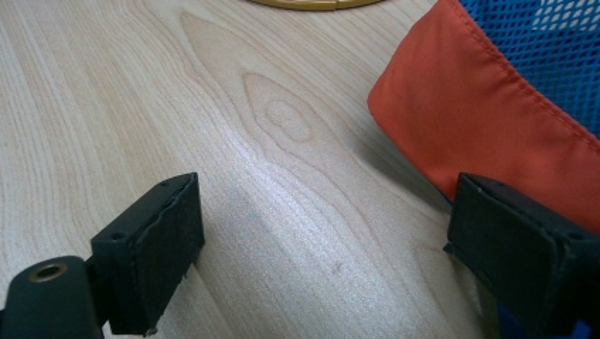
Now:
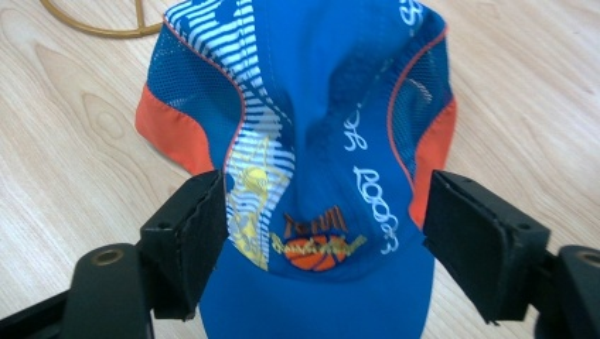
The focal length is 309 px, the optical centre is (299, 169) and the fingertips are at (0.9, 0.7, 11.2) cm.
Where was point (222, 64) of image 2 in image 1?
out of view
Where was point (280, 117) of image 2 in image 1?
out of view
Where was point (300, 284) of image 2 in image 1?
out of view
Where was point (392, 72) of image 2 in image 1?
out of view
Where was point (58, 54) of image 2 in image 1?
[212, 24]
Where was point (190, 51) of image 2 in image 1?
out of view
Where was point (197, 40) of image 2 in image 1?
out of view
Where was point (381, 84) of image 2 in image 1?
out of view
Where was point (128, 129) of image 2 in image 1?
[320, 128]
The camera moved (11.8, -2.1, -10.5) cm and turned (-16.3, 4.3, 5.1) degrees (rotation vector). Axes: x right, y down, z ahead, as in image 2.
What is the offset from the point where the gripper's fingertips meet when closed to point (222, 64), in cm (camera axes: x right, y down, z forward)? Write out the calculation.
Same point in image 1: out of view, so can't triangulate
Depth: about 12.7 cm
Right of the camera = (x - centre x) * depth / focal length = (222 - 299) * 12.7 / 309 = -3.2 cm
Down from the camera = (y - centre y) * depth / focal length = (64 - 169) * 12.7 / 309 = -4.3 cm
From the fingertips = (right, down, depth) - fingertips = (-3.2, -4.3, 12.7) - (0.9, 0.7, 11.2) = (-4.1, -5.0, 1.5) cm
If I closed now, would that point be between the fingertips? no
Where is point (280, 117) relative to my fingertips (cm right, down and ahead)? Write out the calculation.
Same point in image 1: out of view, so can't triangulate
Depth: about 12.3 cm
Right of the camera = (x - centre x) * depth / focal length = (280 - 299) * 12.3 / 309 = -0.8 cm
Down from the camera = (y - centre y) * depth / focal length = (117 - 169) * 12.3 / 309 = -2.1 cm
From the fingertips = (right, down, depth) - fingertips = (-0.8, -2.1, 12.3) - (0.9, 0.7, 11.2) = (-1.7, -2.8, 1.1) cm
If I closed now, would that point be between the fingertips? no
